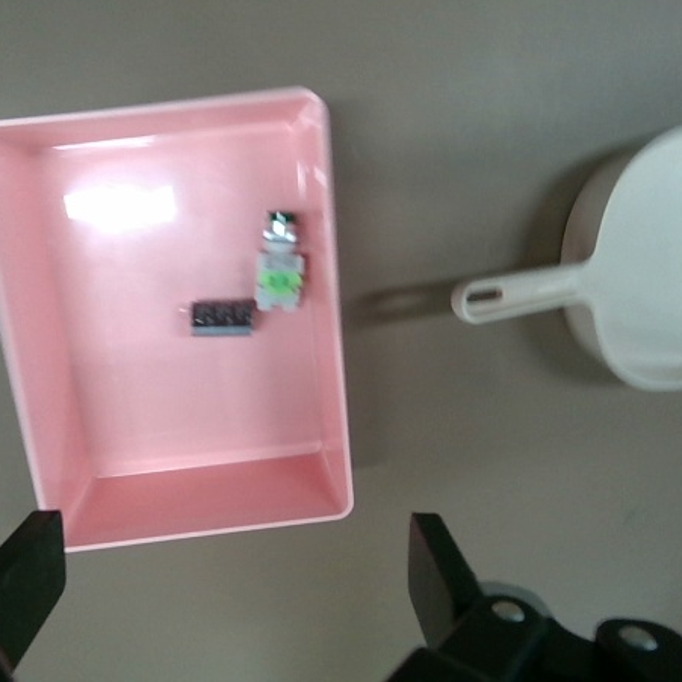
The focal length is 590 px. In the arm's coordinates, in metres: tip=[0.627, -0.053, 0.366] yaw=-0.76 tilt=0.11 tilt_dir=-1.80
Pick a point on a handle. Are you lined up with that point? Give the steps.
Handle: at (527, 292)
Going straight down, the gripper lands at: (238, 322)
Gap right in the image ≈ 0.229 m
Gap up in the image ≈ 0.027 m
Image right, in the arm's axes = (cos(yaw), sin(yaw)) = (cos(-0.76), sin(-0.76)) = (0.725, -0.689)
Image up, in the arm's axes = (-sin(yaw), cos(yaw)) = (0.689, 0.725)
Move = gap right × image right + gap up × image up = 0.229 × (0.725, -0.689) + 0.027 × (0.689, 0.725) = (0.185, -0.138) m
Target = tip + move = (0.627, -0.053) + (0.185, -0.138) = (0.812, -0.191) m
Distance to move = √(0.185² + (-0.138)²) = 0.231 m
Lined up (within 0.02 m)? 0.231 ≥ 0.02, so no
